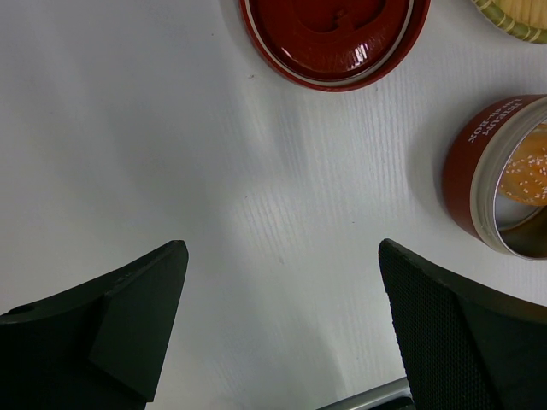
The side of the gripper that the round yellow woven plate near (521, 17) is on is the right.
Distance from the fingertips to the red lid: 0.137 m.
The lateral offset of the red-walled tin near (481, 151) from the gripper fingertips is 0.134 m right.
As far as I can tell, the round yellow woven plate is 0.215 m from the camera.
